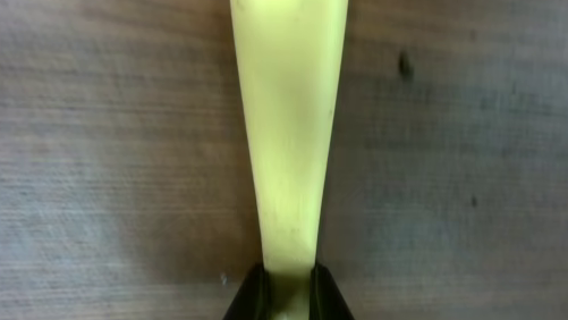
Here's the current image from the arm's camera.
Prompt: whether the spot at [461, 218] is farther from the viewer than the spot at [180, 152]
Yes or no?
Response: Yes

Prompt: camera to the spot at [374, 242] distance pls
[inches] Just the number.
Response: 3.9

Prompt: Looking at this photo, what's the depth of the spot at [200, 56]? [inches] Just the number.
Response: 2.9

Prompt: Tell me the distance from the viewpoint to the spot at [516, 43]. [inches] Just the number.
Response: 3.3

Prompt: How far does the spot at [567, 65] lie from the point of view of this shot? [inches] Just the number.
Response: 3.5

Prompt: What is the direct line distance between the spot at [374, 242] and the spot at [180, 152]? [inches] Just the number.
Response: 2.2

Prompt: For this image, determine the depth of the spot at [41, 252]. [inches] Just the number.
Response: 3.4

